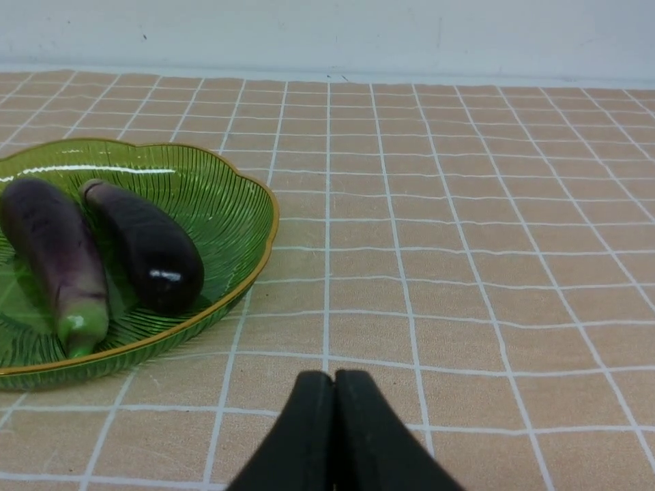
Input: How far does the surface at <306, 140> sit from the surface at <59, 281>?
Output: Roughly 30.9 cm.
Input: Depth-wise, which is further back, the surface at <436, 76> or the surface at <216, 107>?
Output: The surface at <436, 76>.
Input: What is the depth separation between the surface at <218, 341> and the surface at <202, 87>, the farther of the two?
Output: Roughly 38.0 cm.
Input: Please compare the surface at <318, 136> and the surface at <59, 281> and say which is nearer to the camera.
Output: The surface at <59, 281>.
Input: Please report the distance between the lens and the surface at <306, 140>.
Output: Roughly 58.8 cm.
Input: Estimate, in the real 3D scene, the distance from the surface at <318, 136> to the surface at <436, 76>.
Output: Roughly 23.8 cm.
